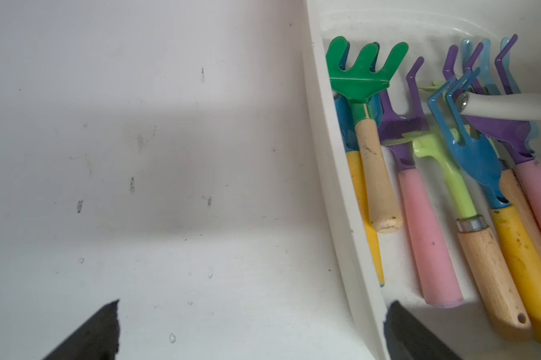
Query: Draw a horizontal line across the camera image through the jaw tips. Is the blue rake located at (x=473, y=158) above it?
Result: yes
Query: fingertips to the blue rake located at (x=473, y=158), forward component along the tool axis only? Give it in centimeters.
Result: roughly 13.9 cm
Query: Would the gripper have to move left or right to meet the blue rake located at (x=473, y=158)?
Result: right
